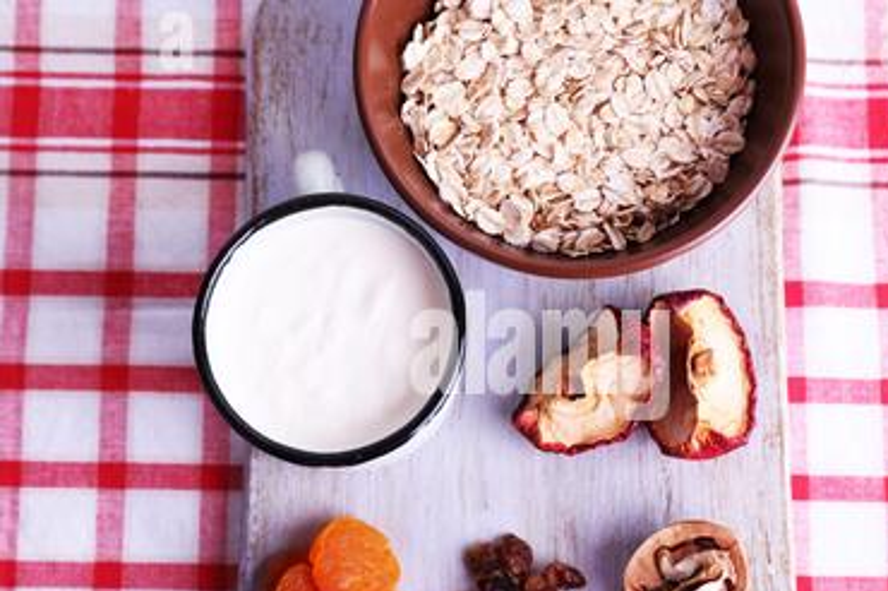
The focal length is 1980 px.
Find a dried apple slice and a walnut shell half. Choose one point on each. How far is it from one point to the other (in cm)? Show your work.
Dried apple slice: at (702, 375), depth ≈ 59.7 cm
Walnut shell half: at (663, 589), depth ≈ 61.1 cm
Offset in the image plane ≈ 6.7 cm
Depth offset = 61.1 − 59.7 = 1.4 cm
Distance = √(offset in the image plane² + depth offset²) = √(6.7² + 1.4²) = 6.8 cm
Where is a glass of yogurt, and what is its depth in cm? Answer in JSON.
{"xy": [332, 332], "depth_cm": 58.5}
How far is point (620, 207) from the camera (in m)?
0.596
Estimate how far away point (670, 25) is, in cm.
59.7
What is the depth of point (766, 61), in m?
0.595
